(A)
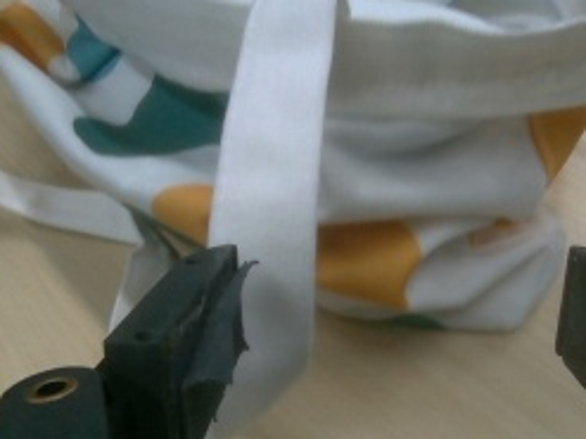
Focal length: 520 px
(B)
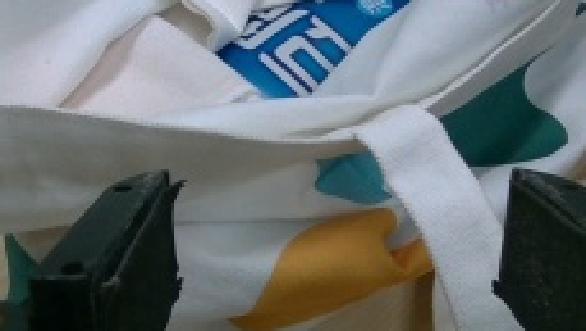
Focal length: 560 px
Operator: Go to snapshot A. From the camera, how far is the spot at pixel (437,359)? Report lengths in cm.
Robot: about 21.2 cm
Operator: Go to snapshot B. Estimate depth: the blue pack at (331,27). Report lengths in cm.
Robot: about 24.3 cm
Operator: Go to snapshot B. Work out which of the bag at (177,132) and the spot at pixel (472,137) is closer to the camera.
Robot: the bag at (177,132)
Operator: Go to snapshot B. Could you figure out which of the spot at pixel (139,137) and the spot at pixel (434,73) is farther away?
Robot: the spot at pixel (434,73)
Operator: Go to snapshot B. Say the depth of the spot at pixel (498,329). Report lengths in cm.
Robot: about 14.7 cm
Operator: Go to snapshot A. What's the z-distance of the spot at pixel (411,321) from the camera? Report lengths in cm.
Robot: about 22.3 cm
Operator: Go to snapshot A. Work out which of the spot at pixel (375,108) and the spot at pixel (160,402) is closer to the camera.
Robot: the spot at pixel (160,402)
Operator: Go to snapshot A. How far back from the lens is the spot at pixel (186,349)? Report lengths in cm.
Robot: about 7.3 cm
